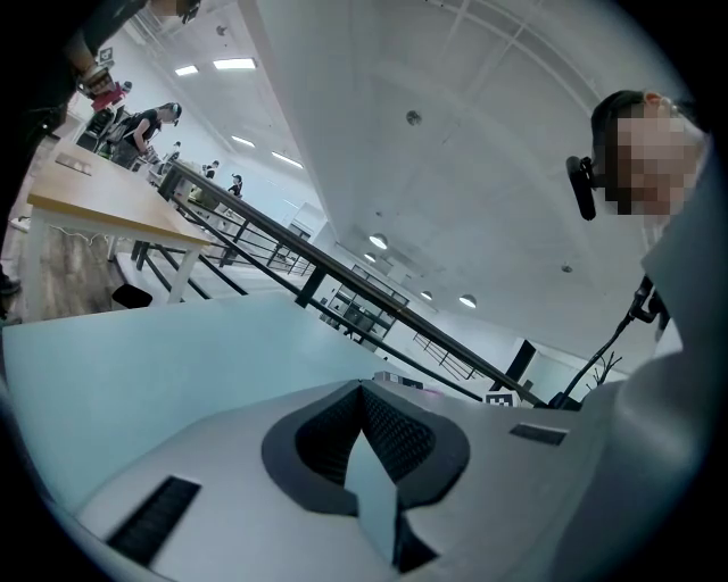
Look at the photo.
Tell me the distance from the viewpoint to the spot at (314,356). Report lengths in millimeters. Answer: 447 mm
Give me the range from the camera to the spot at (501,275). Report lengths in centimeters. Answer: 316 cm
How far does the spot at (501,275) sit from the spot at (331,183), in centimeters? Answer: 402 cm
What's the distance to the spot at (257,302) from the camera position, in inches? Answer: 20 in
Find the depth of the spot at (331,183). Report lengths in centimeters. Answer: 295 cm
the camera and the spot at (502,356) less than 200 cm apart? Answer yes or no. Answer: no
